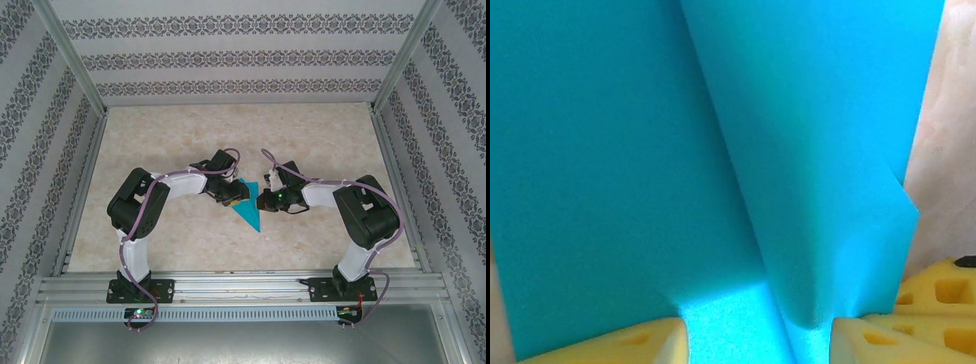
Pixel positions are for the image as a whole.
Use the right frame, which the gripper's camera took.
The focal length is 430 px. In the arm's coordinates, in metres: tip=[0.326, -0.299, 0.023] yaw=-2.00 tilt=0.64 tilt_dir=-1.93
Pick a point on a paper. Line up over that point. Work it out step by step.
Paper: at (595, 133)
Spot straight below the gripper: (737, 319)
Error right in the image ≈ -0.024 m
Error up in the image ≈ 0.048 m
Image right, in the arm's axes = (cos(yaw), sin(yaw)) = (cos(-2.00), sin(-2.00)) = (-0.416, -0.909)
Image up, in the arm's axes = (-sin(yaw), cos(yaw)) = (0.909, -0.416)
Move = error right × image right + error up × image up = -0.024 × (-0.416, -0.909) + 0.048 × (0.909, -0.416) = (0.054, 0.002) m
New position = tip + move = (0.326, -0.299) + (0.054, 0.002) = (0.380, -0.297) m
Length of the move = √(0.054² + 0.002²) = 0.054 m
Already lined up (within 0.02 m)? 0.054 ≥ 0.02, so no
